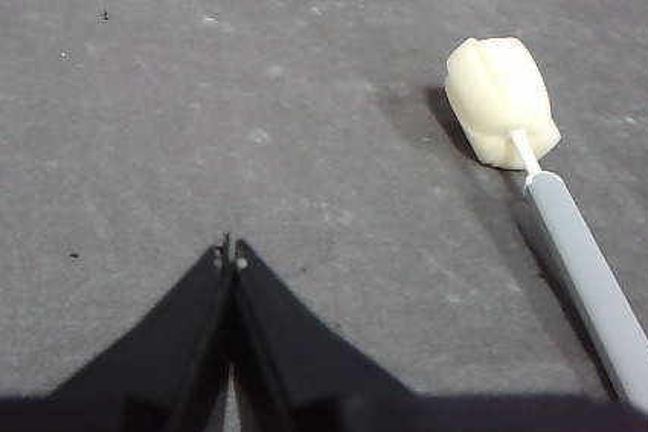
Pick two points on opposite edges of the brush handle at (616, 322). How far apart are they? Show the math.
Actual span ≈ 2.0 cm
Opposite edges: (590, 336), (633, 313)
Span in pixels = √((633 − 590)² + (336 − 313)²) = 49 px
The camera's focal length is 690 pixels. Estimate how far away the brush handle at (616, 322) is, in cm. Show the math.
Distance = focal length × actual span ÷ span in pixels = 690 × 2.0 ÷ 49 = 28.2 cm
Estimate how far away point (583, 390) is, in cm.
27.4
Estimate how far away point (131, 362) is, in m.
0.09
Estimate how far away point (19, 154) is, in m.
0.34
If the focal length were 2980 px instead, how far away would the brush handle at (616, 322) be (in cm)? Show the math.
Distance = focal length × actual span ÷ span in pixels = 2980 × 2.0 ÷ 49 = 121.6 cm
